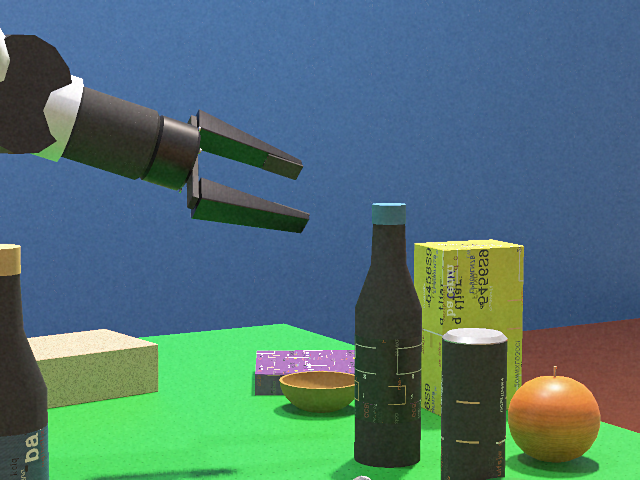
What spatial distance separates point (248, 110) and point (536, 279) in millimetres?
1564

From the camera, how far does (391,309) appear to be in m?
1.165

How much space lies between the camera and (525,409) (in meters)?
1.177

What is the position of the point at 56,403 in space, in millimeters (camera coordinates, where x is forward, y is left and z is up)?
(1402, 276, -172)

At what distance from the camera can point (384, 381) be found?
1.171 m

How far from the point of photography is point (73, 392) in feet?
4.636

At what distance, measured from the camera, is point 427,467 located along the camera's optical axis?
1.181 metres

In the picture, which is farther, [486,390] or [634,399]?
[634,399]

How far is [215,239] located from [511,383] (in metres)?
3.591

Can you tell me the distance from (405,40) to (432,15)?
0.537 feet

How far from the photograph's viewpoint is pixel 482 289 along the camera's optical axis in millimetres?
1368

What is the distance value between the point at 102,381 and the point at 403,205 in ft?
1.444

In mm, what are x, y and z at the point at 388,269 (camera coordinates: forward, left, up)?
(1174, -60, -26)

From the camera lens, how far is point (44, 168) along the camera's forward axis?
15.017 ft

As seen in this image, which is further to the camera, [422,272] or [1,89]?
[422,272]

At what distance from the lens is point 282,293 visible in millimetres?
5099

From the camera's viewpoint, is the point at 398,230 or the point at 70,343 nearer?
the point at 398,230

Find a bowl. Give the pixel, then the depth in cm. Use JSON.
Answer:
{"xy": [318, 396], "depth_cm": 135.7}
